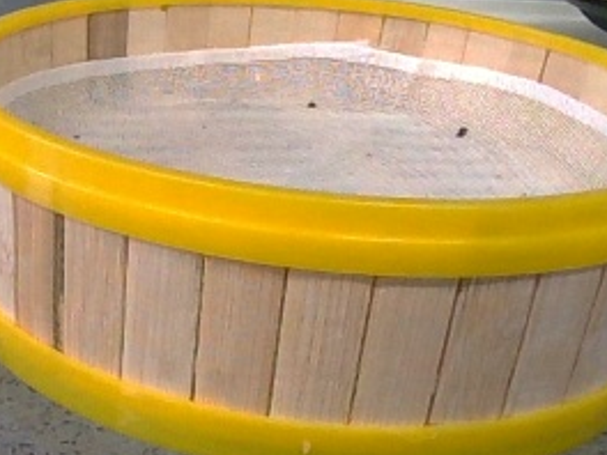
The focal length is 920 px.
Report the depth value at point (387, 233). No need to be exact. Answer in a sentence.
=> The estimated depth of point (387, 233) from the camera is 187 millimetres.
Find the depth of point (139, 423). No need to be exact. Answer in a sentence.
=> In camera coordinates, point (139, 423) has a depth of 209 millimetres.
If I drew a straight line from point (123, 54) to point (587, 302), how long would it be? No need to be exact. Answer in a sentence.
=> The vector from point (123, 54) to point (587, 302) has a length of 213 millimetres.
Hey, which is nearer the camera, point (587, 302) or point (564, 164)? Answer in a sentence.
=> In the comparison between point (587, 302) and point (564, 164), the closer to the camera is point (587, 302).
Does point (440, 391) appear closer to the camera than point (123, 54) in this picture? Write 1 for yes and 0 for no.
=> 1
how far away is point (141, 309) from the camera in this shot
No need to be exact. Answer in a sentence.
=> Measured from the camera, point (141, 309) is 199 millimetres away.
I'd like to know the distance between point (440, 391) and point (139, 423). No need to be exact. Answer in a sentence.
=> A straight line from point (440, 391) to point (139, 423) would be 68 millimetres long.
